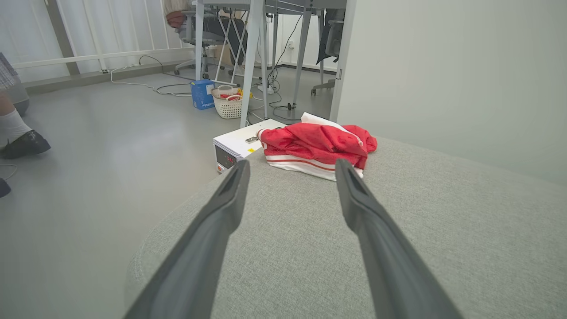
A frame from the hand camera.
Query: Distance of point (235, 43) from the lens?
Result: Point (235, 43) is at a depth of 93.9 in.
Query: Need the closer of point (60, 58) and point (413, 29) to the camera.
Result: Looking at point (60, 58) and point (413, 29), the camera sits closer to point (413, 29).
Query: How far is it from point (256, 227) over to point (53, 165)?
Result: The Euclidean distance from point (256, 227) to point (53, 165) measures 56.0 in.
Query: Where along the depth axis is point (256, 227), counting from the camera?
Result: The distance between the lens and point (256, 227) is 10.8 in.
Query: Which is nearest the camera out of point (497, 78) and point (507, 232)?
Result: In the comparison between point (497, 78) and point (507, 232), the closer to the camera is point (507, 232).
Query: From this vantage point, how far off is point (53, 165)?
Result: Point (53, 165) sits 42.5 in from the camera.
